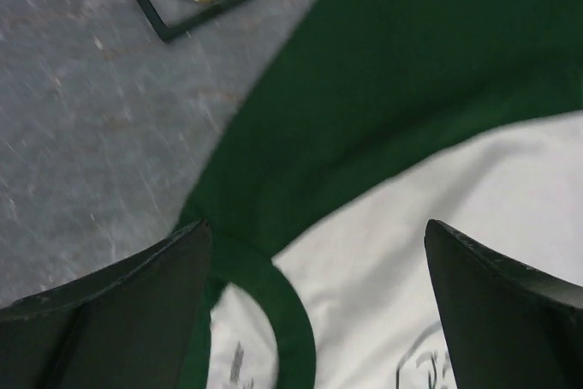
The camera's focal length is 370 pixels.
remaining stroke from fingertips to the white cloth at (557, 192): 0.091 m
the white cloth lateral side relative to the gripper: Right
